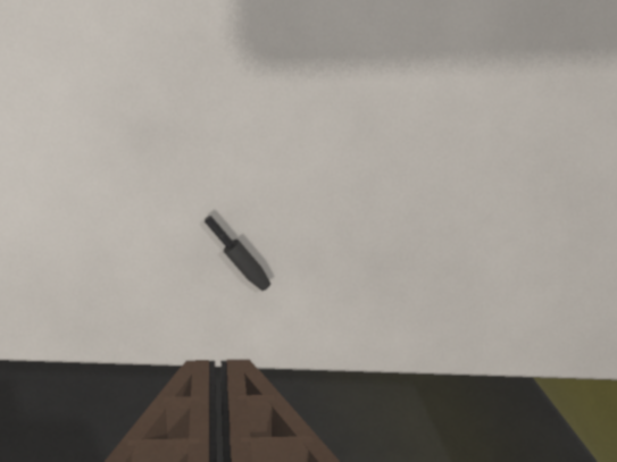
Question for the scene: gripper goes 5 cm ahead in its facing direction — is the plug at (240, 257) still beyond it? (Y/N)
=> Y
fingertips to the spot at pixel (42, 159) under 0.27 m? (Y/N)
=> Y
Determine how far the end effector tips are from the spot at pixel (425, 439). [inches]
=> Straight-line range from the fingertips to the spot at pixel (425, 439): 16.6 in.
